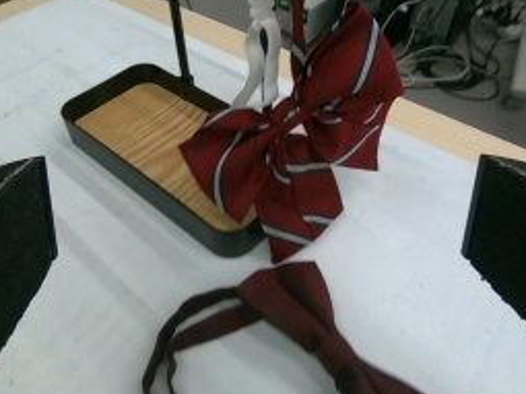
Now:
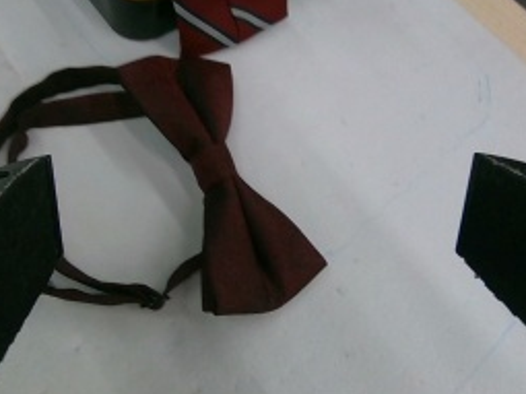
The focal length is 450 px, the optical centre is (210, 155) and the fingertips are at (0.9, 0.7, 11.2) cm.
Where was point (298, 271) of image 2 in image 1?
out of view
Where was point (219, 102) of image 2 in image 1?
[319, 295]
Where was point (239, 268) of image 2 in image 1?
out of view
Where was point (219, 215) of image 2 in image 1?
out of view
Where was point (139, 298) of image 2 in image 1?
out of view
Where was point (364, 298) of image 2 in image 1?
out of view
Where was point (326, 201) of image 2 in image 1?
[436, 361]
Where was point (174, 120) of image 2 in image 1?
[292, 320]
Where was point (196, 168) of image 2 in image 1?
[321, 357]
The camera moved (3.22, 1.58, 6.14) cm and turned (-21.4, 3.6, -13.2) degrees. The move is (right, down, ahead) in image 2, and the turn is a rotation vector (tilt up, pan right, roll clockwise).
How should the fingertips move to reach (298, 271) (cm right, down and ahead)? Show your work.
Same point in image 1: out of view, so can't triangulate
Depth ≈ 18.1 cm
Right of the camera = (x - centre x) · depth / focal length = (298 - 210) · 18.1 / 450 = 3.5 cm
Down from the camera = (y - centre y) · depth / focal length = (271 - 155) · 18.1 / 450 = 4.7 cm
Offset = (right, down, depth) - fingertips = (3.5, 4.7, 18.1) - (0.9, 0.7, 11.2) = (2.6, 4.0, 6.9) cm
Between the fingers? no
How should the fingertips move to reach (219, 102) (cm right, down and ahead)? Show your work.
Same point in image 1: (319, 295)
Lens distortion: small
Without the rotation = (319, 295) rotated by (21.4, -3.6, 13.2) degrees = (271, 140)
Parallax in x = 271 - 219 = 52 px
Pixels from centre = 271 - 210 = 61 px
Depth = (focal length · move right - pixels from centre · move ahead) / parallax = (450 · 3.22 - 61 · 6.14) / 52 = (1449 - 374.54) / 52 = 1074.46 / 52 = 20.7 cm
Right of the camera = (x - centre x) · depth / focal length = (219 - 210) · 20.7 / 450 = 0.4 cm
Down from the camera = (y - centre y) · depth / focal length = (102 - 155) · 20.7 / 450 = -2.4 cm
Offset = (right, down, depth) - fingertips = (0.4, -2.4, 20.7) - (0.9, 0.7, 11.2) = (-0.5, -3.1, 9.5) cm
Between the fingers? no
